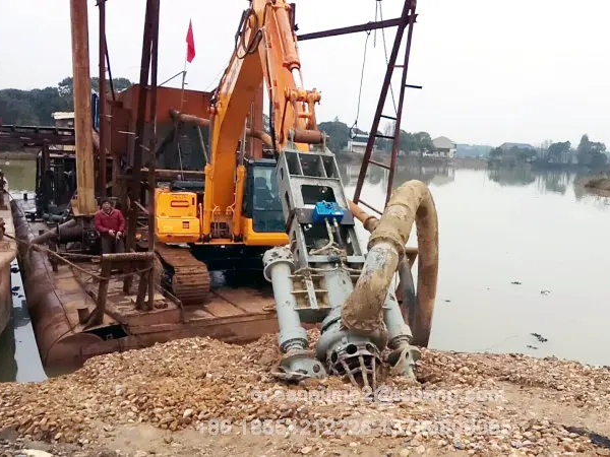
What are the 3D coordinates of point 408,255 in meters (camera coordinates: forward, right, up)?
(7.78, 1.36, -0.36)

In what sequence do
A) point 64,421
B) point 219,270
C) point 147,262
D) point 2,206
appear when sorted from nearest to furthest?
point 64,421 < point 147,262 < point 219,270 < point 2,206

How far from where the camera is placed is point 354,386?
415cm

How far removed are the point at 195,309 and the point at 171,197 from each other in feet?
5.32

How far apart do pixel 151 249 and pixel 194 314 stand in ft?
3.14

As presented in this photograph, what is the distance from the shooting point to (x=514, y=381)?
4.87 m

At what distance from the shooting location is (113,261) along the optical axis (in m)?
6.59

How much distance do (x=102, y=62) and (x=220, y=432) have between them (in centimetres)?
823

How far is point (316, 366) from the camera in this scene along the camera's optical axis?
14.2 ft

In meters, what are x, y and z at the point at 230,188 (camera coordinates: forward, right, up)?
(8.04, -1.02, 0.55)

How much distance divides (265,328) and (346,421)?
12.7 feet

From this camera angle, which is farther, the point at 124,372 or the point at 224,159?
the point at 224,159

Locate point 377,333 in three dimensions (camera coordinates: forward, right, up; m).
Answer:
(4.32, 0.53, -0.77)

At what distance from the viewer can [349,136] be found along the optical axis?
8621 millimetres

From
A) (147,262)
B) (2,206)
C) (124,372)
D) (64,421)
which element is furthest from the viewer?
(2,206)

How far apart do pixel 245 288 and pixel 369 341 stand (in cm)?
451

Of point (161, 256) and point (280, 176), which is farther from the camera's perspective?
point (161, 256)

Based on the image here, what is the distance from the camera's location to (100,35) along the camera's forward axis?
1012 cm

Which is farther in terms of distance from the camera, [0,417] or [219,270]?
[219,270]

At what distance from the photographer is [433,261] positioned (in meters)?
5.89

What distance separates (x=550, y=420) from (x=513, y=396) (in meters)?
0.58

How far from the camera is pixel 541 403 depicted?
416cm

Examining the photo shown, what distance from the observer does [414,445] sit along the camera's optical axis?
130 inches
